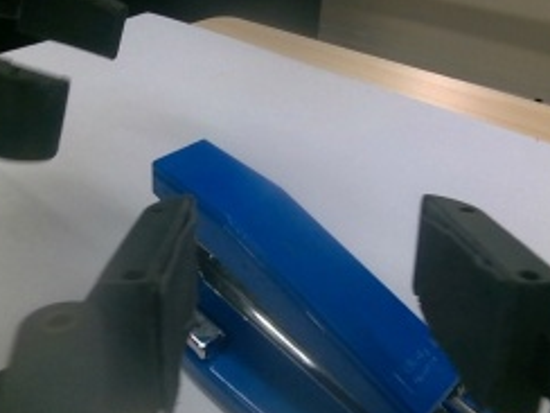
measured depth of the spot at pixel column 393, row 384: 116 millimeters
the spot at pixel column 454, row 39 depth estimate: 1349 millimeters
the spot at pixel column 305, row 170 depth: 258 millimeters
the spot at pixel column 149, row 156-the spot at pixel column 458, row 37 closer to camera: the spot at pixel column 149, row 156
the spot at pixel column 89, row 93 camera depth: 342 millimeters
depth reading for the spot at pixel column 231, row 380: 148 millimeters
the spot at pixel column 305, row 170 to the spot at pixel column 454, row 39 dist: 1269 millimeters
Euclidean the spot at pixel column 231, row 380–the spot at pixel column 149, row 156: 158 millimeters
